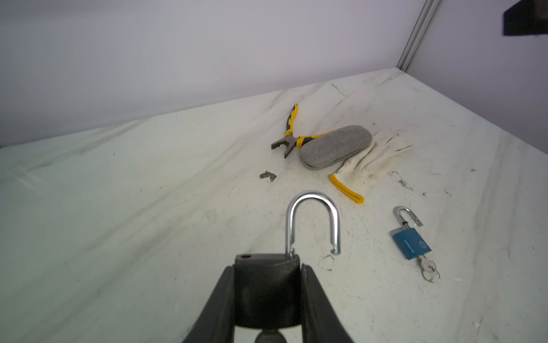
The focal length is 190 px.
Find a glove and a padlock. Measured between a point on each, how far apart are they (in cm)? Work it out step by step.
Glove: pixel (362, 170), depth ≈ 35.6 cm
Padlock: pixel (413, 247), depth ≈ 27.3 cm
Gap in the image plane ≈ 10.5 cm
Depth gap = 35.6 - 27.3 = 8.3 cm
Straight-line distance = √(gap in the image plane² + depth gap²) = √(10.5² + 8.3²) = 13.4 cm
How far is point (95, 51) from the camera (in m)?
0.395
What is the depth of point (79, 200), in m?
0.337
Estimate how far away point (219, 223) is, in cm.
31.0
